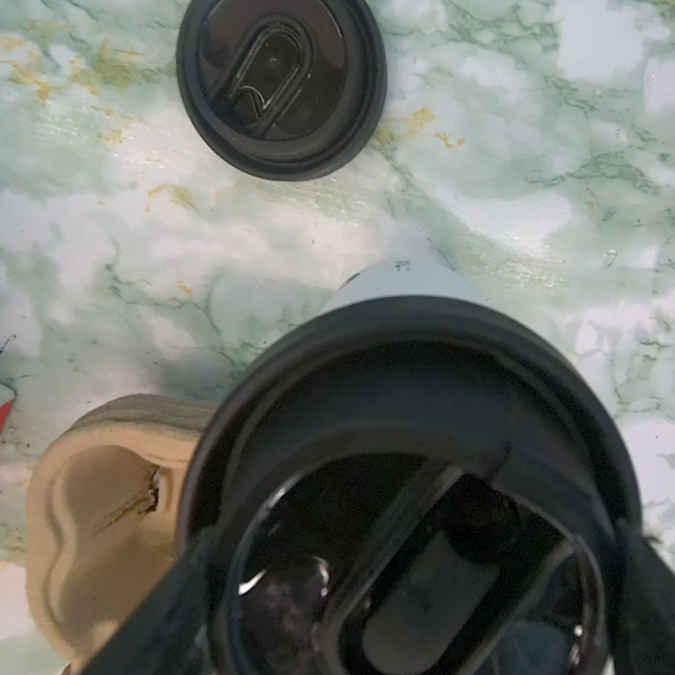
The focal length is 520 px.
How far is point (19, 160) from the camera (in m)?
0.237
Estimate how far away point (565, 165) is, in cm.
24.9
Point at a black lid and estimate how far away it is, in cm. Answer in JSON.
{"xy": [280, 68], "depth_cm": 21.0}
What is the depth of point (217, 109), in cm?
20.9
